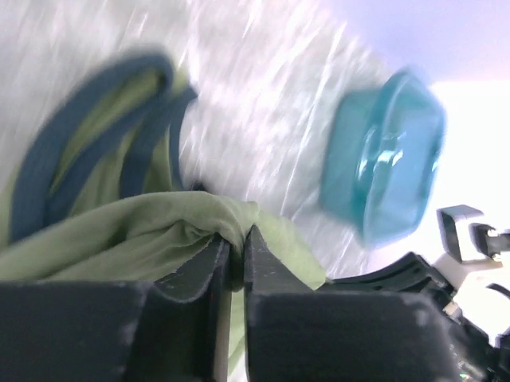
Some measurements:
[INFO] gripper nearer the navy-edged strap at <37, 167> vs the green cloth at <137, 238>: the green cloth
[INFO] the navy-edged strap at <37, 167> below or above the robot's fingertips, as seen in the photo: above
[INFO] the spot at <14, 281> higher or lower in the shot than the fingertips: lower
